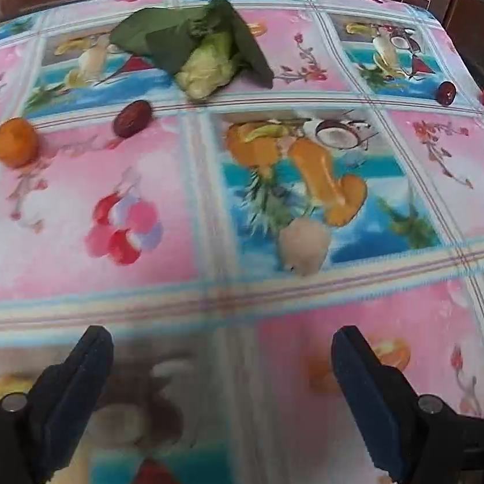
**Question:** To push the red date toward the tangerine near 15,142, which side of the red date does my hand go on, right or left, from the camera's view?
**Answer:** Right

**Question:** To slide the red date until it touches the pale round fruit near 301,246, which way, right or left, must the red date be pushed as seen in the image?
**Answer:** Right

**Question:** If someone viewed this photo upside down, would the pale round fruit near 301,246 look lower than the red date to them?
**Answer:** No

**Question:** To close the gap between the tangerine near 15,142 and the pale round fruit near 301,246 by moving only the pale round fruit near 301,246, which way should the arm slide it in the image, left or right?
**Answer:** Left

